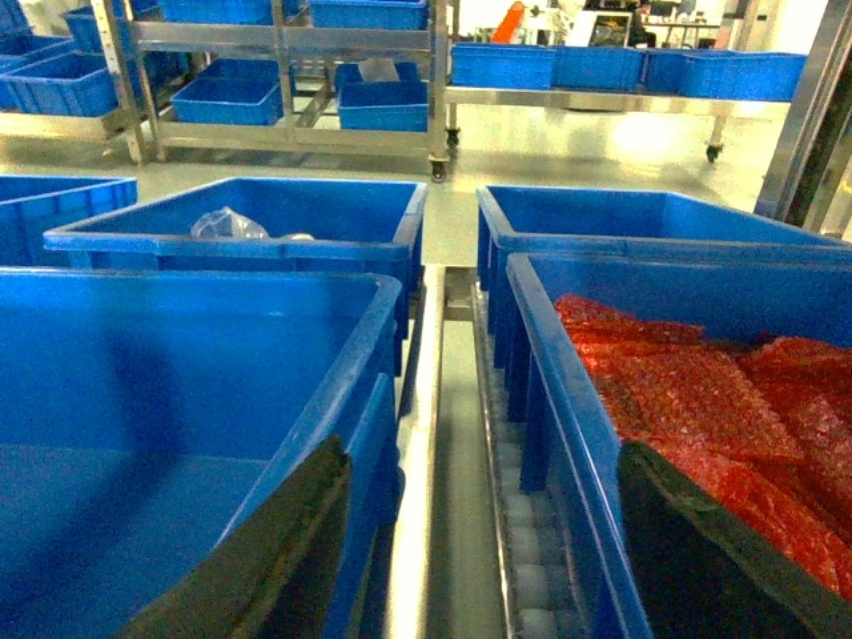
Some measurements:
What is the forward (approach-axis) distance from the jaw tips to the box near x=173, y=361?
Approx. 10.2 in.
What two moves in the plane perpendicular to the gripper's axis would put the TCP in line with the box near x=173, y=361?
Left 8.4 in, down 6.1 in.
